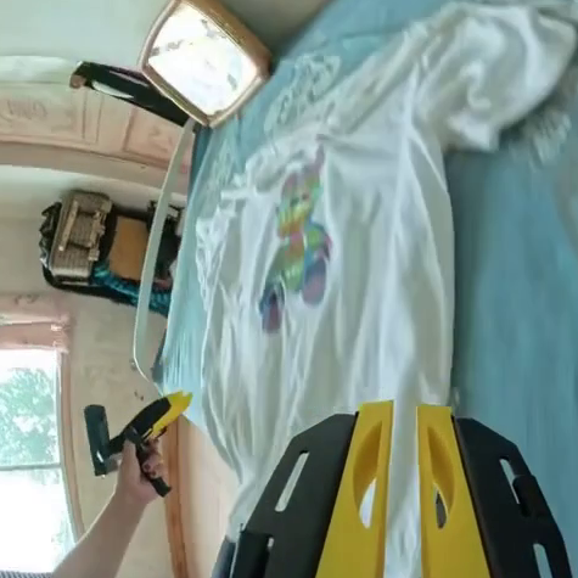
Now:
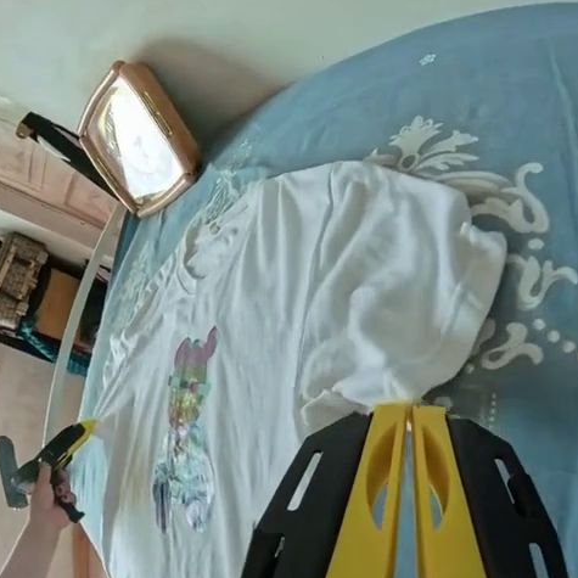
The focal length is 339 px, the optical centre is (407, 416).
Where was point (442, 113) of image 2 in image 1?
out of view
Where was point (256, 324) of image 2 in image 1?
[367, 126]
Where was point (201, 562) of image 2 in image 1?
[314, 340]
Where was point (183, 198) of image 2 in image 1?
[259, 95]
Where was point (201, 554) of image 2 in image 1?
[315, 331]
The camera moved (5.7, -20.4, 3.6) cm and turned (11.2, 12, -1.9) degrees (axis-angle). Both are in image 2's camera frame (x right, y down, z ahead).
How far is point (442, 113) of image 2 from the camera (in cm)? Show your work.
In image 1: out of view, so can't triangulate
Estimated depth ≈ 29.5 cm
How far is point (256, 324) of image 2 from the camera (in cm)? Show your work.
In image 1: (367, 126)
Lens distortion: too large to triangulate
Estimated depth ≈ 36.8 cm
